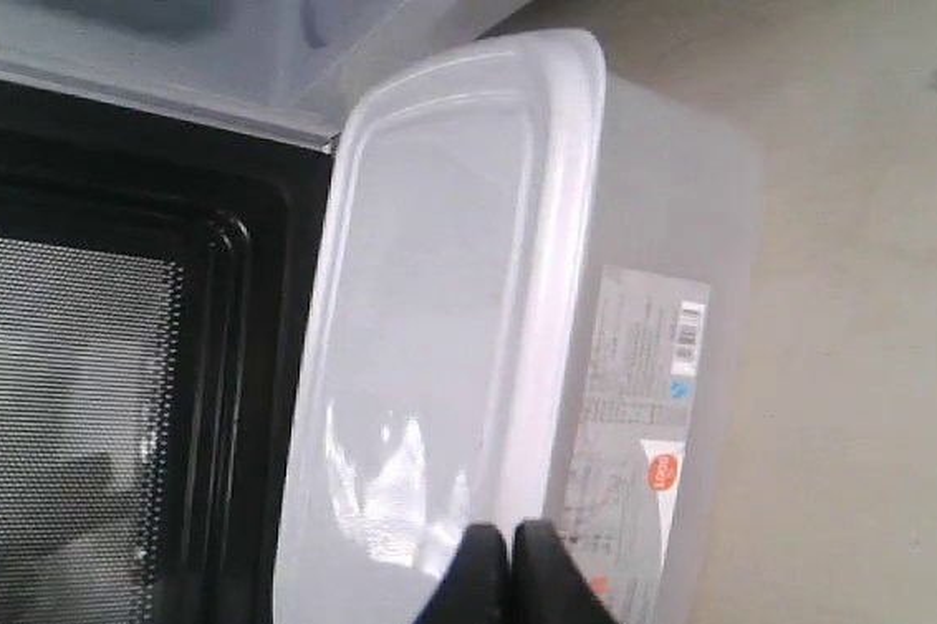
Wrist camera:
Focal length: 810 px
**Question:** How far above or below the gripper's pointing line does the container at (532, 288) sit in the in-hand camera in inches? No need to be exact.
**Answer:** 1 inch up

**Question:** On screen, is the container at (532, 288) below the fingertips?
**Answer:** no

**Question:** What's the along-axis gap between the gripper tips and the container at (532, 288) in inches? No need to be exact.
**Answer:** 2 inches

